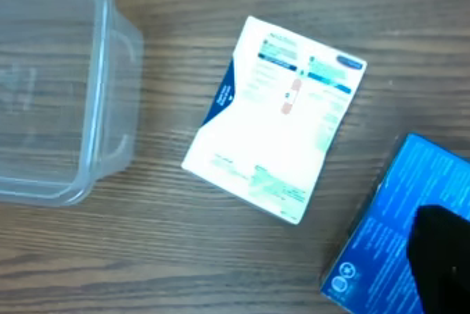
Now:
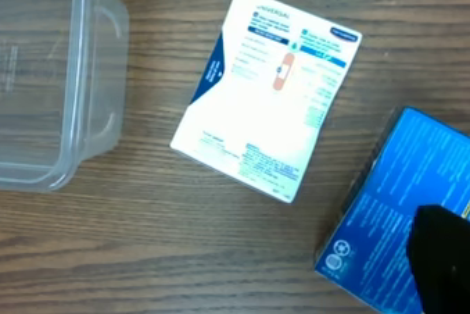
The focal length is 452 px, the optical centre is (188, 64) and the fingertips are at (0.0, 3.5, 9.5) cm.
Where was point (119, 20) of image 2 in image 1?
[134, 45]
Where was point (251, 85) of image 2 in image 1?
[260, 109]
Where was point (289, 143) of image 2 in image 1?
[296, 166]
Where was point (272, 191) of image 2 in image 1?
[280, 212]
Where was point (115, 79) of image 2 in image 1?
[129, 102]
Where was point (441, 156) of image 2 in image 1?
[444, 181]
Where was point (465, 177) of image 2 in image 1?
[467, 202]
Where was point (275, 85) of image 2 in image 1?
[284, 109]
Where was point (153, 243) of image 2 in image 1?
[162, 263]
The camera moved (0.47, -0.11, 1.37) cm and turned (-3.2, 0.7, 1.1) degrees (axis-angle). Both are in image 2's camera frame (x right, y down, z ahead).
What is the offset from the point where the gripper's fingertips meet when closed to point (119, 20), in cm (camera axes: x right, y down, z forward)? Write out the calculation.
Same point in image 1: (134, 45)
Lens distortion: small
With the camera's turn undone = (134, 45) rotated by (3.2, -0.7, -1.1) degrees = (128, 21)
Disparity in x = 128 − 119 = 9 px, too small to triangulate
Estimated depth ≈ 30.9 cm
Right of the camera = (x − centre x) × depth / focal length = (119 − 188) × 30.9 / 452 = -4.7 cm
Down from the camera = (y − centre y) × depth / focal length = (20 − 64) × 30.9 / 452 = -3.0 cm
Offset = (right, down, depth) − fingertips = (-4.7, -3.0, 30.9) − (0.0, 3.5, 9.5) = (-4.7, -6.5, 21.4) cm
Between the fingers? no
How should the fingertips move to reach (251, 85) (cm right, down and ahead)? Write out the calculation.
Same point in image 1: (260, 109)
Lens distortion: small
With the camera's turn undone = (260, 109) rotated by (3.2, -0.7, -1.1) degrees = (255, 82)
Disparity in x = 255 − 251 = 4 px, too small to triangulate
Estimated depth ≈ 27.1 cm
Right of the camera = (x − centre x) × depth / focal length = (251 − 188) × 27.1 / 452 = 3.8 cm
Down from the camera = (y − centre y) × depth / focal length = (85 − 64) × 27.1 / 452 = 1.3 cm
Offset = (right, down, depth) − fingertips = (3.8, 1.3, 27.1) − (0.0, 3.5, 9.5) = (3.8, -2.2, 17.6) cm
Between the fingers? no
